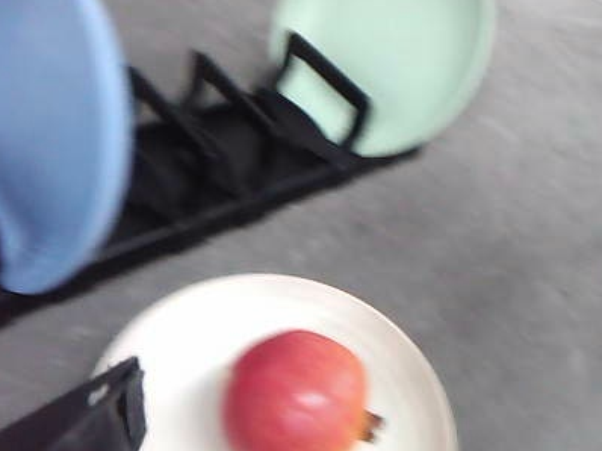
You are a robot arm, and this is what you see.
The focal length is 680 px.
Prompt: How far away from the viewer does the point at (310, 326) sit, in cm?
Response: 45.9

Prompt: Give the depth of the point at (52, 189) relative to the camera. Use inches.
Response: 17.2

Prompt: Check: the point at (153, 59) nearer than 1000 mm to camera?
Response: yes

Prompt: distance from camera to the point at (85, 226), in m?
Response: 0.380

